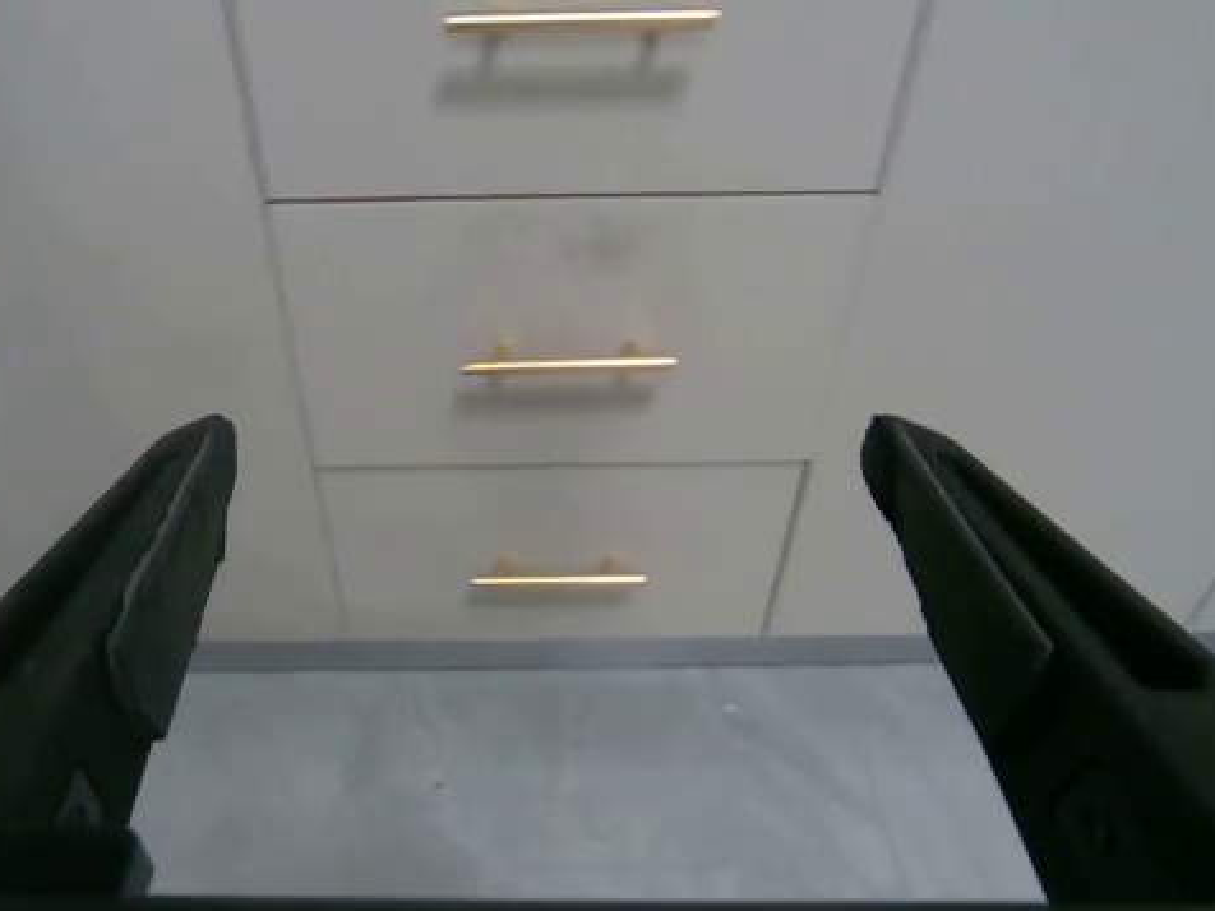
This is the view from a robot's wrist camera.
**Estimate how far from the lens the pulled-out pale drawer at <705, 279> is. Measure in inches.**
22.5 in.

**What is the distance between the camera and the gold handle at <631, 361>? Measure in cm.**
59.5 cm.

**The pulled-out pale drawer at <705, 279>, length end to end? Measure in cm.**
39.0 cm.

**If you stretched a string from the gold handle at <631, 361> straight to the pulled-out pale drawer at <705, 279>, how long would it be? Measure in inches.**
2.9 in.

